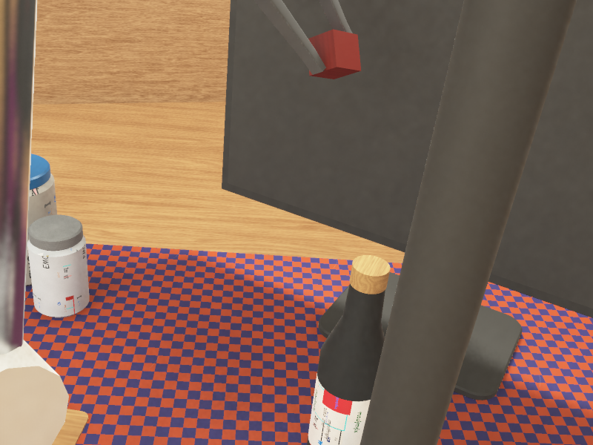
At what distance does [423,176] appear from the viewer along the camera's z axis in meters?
0.392

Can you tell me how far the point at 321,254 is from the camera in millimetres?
2115

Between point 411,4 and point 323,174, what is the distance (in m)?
0.224

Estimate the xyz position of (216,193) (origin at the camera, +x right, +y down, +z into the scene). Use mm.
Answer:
(-272, -97, 2387)

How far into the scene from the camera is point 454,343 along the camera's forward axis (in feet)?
1.391

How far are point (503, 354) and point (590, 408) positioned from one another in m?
0.108

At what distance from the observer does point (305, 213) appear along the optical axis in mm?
870

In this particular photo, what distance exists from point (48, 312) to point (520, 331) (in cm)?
56.6

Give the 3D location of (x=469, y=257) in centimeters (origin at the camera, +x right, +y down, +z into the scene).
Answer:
(9.6, 2.0, 38.9)

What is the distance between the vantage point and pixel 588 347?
0.865 meters

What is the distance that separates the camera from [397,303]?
43.1cm

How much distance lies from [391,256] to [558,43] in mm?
1828

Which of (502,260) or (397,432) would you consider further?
(502,260)

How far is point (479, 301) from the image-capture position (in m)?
0.418

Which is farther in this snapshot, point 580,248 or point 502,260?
point 502,260

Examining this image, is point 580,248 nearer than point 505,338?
Yes

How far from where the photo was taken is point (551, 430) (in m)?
0.735
